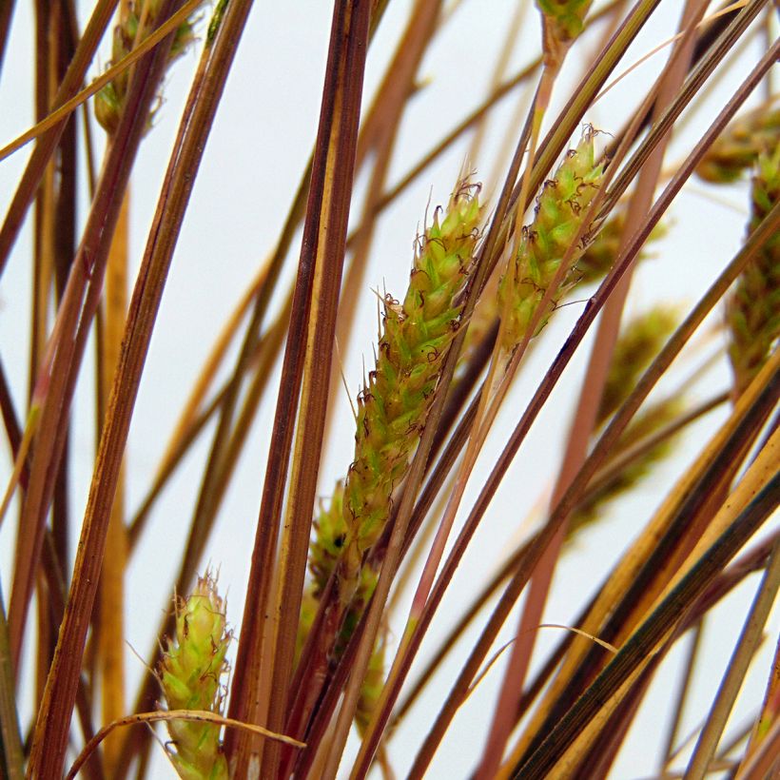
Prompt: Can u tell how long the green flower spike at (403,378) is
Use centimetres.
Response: 2.3 cm

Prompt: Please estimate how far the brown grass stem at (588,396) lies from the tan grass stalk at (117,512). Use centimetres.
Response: 3.7 cm

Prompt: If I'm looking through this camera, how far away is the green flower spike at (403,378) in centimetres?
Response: 6.6 cm

